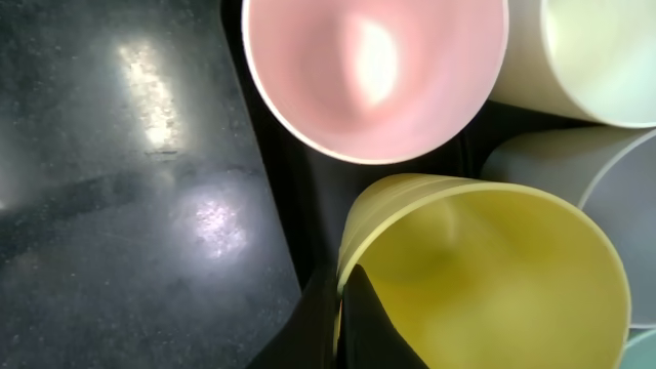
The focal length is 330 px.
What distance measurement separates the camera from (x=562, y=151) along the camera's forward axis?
0.435ft

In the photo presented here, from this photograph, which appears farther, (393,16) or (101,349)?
(101,349)

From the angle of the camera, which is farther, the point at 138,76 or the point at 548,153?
the point at 138,76

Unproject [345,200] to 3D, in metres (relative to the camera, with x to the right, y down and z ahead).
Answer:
(0.014, 0.009, 0.192)

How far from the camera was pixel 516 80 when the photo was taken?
128 millimetres

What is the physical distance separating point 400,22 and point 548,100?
74mm

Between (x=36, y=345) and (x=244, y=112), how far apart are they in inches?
7.47

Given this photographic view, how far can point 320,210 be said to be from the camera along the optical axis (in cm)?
19.3

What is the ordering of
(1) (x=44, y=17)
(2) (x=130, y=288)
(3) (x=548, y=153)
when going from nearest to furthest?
(3) (x=548, y=153)
(1) (x=44, y=17)
(2) (x=130, y=288)

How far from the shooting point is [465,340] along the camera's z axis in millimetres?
133

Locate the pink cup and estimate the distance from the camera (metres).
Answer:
(374, 76), 0.170 metres

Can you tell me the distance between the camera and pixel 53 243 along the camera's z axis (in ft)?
0.613

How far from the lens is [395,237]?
0.168 m

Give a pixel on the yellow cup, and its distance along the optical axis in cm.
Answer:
(482, 277), 14.3 cm

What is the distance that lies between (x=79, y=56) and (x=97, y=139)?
43 millimetres

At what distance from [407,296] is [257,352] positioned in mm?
113

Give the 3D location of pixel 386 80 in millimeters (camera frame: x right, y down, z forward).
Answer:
(33, -54, 169)

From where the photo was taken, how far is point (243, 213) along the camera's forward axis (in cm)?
19.3

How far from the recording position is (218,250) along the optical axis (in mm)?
197
